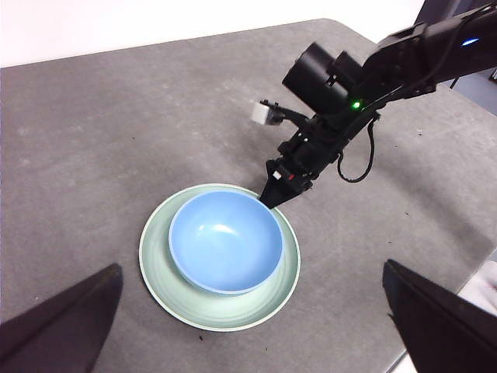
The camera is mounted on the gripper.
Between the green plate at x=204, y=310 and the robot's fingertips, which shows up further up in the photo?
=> the robot's fingertips
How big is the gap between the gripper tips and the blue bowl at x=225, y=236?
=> 14.7 inches
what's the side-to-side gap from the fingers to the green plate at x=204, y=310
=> 2.3 inches to the left
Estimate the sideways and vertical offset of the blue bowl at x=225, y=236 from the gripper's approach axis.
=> 1.6 inches to the left; 6.6 inches down
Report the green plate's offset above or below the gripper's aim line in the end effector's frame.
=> 8.2 inches down
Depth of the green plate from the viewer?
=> 16.3 inches
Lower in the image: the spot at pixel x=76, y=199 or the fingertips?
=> the fingertips
